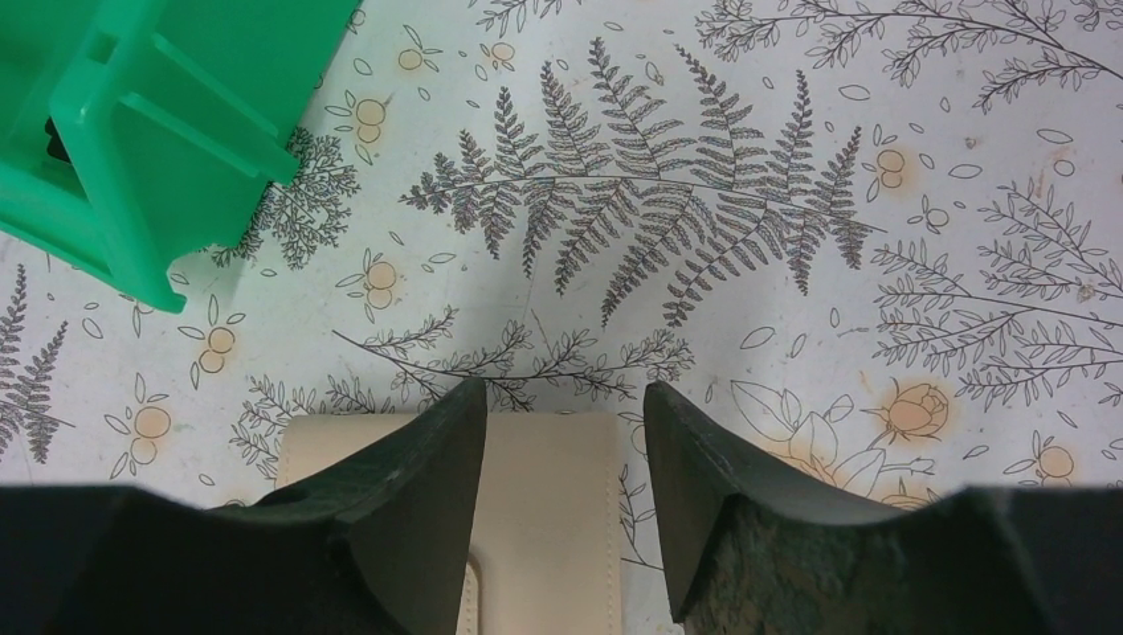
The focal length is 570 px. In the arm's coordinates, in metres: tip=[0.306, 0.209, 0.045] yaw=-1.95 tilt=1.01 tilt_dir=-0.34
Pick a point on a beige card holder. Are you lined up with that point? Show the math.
Beige card holder: pixel (543, 568)
Where the gripper would land if it went straight down: (573, 395)
Error right in the image ≈ -0.008 m
Error up in the image ≈ -0.052 m
Image right, in the arm's axes = (cos(yaw), sin(yaw)) = (cos(-1.95), sin(-1.95)) = (-0.370, -0.929)
Image up, in the arm's axes = (-sin(yaw), cos(yaw)) = (0.929, -0.370)
Move = error right × image right + error up × image up = -0.008 × (-0.370, -0.929) + (-0.052) × (0.929, -0.370) = (-0.045, 0.027) m
Goal = tip + move = (0.306, 0.209) + (-0.045, 0.027) = (0.261, 0.236) m
Length of the move = √((-0.045)² + 0.027²) = 0.052 m
Lined up (within 0.02 m)? 0.052 ≥ 0.02, so no
